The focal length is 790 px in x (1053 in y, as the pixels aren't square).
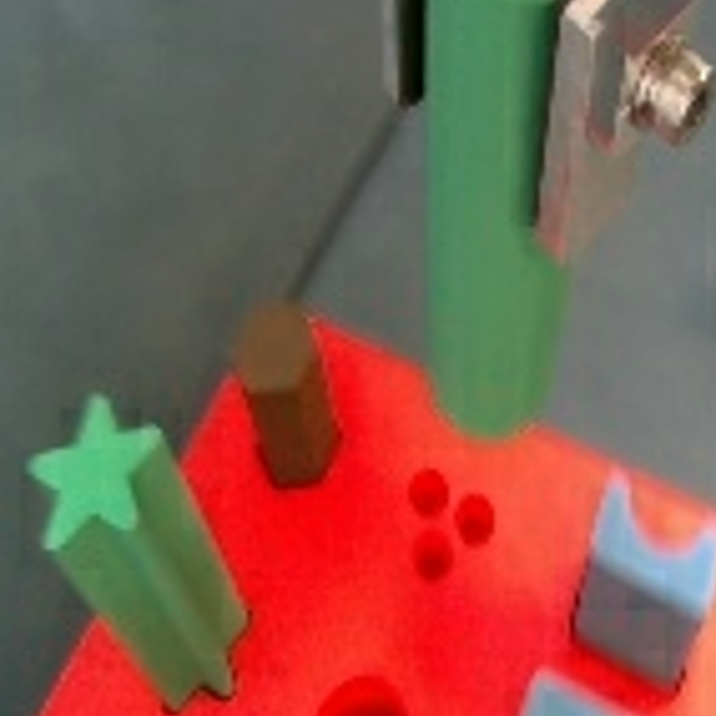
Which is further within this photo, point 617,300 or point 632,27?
point 617,300

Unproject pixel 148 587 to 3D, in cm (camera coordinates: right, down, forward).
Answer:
(-5.9, 4.9, 23.9)

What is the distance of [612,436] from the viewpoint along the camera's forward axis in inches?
14.61

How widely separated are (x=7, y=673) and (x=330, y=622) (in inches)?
5.31

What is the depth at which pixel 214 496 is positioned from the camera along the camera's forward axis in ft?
1.08

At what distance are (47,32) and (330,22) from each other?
0.15 metres

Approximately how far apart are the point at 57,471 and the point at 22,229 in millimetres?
157

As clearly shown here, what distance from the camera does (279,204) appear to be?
0.43m

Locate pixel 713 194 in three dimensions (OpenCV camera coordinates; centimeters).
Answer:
(20.2, -7.0, 42.7)

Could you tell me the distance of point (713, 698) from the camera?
267 millimetres

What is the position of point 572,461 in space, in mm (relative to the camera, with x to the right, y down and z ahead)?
(87, 31, 313)

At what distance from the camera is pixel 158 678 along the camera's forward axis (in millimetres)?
277

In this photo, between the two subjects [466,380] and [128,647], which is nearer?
[466,380]

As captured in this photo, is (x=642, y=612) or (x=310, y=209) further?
(x=310, y=209)

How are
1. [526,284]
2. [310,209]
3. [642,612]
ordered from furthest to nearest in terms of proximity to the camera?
[310,209]
[642,612]
[526,284]

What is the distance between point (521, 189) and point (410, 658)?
187 millimetres

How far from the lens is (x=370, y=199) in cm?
45.7

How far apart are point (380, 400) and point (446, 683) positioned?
0.308 ft

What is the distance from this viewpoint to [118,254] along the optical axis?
374 mm

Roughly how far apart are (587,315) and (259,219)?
175 millimetres

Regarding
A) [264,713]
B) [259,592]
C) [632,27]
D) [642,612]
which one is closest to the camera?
[632,27]

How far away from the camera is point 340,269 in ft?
1.44

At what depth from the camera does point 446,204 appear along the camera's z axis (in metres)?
0.14
